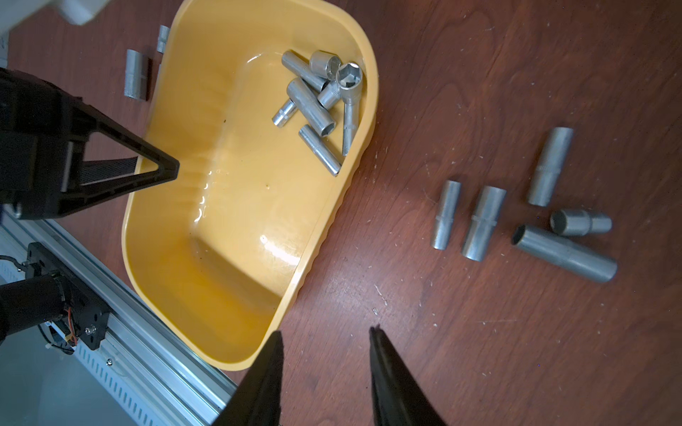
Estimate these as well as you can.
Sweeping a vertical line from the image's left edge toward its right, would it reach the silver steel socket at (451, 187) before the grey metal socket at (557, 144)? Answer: yes
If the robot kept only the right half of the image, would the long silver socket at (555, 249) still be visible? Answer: yes
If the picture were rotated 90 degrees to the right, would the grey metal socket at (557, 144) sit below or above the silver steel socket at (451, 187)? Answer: below
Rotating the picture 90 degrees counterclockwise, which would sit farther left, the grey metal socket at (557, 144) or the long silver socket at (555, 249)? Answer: the grey metal socket
